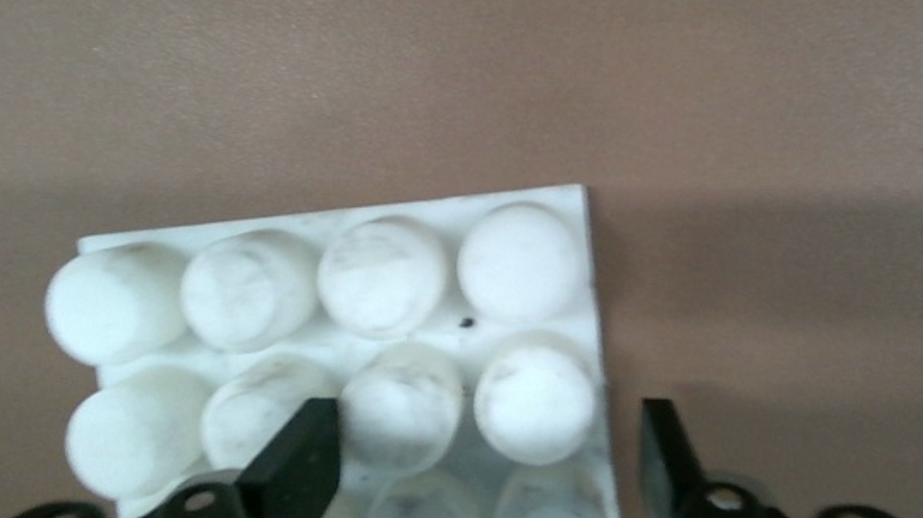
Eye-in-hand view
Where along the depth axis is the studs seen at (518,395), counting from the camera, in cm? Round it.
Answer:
15 centimeters
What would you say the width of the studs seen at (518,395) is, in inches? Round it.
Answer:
1 inch
